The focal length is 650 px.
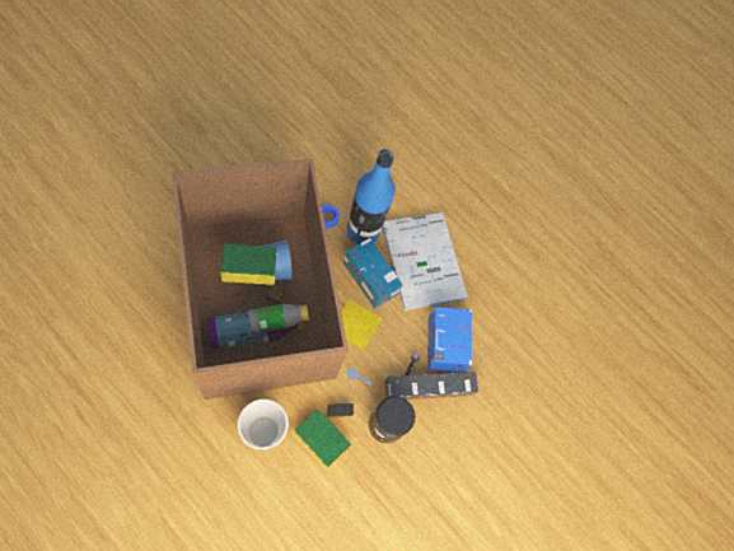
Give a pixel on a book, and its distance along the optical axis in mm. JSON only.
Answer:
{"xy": [424, 261], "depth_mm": 1425}

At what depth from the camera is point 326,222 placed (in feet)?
4.669

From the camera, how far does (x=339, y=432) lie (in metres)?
1.252

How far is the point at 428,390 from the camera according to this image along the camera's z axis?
129.4cm

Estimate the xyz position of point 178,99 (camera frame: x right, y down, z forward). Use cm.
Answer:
(-43.3, -40.4, 150.8)

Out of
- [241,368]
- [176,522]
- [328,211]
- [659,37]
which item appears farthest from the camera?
[659,37]

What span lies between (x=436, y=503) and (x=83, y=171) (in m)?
1.009

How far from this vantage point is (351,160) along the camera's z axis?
1.512 metres

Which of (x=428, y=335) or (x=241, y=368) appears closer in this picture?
(x=241, y=368)

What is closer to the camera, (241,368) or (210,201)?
(241,368)

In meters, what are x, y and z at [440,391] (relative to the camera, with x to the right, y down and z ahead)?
(0.147, 0.230, 1.297)

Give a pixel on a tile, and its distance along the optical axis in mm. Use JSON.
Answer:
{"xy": [359, 323], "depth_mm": 1364}

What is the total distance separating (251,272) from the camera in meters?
1.238

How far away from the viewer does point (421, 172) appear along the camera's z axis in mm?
1527

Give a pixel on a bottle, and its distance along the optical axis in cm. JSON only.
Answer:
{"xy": [276, 317], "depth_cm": 122.7}

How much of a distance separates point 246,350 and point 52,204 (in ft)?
1.694

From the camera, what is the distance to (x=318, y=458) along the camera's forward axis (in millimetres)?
1242

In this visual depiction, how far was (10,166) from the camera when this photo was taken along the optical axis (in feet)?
4.558

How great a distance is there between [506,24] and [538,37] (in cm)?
9.0

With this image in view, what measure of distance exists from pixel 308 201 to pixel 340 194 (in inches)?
6.21
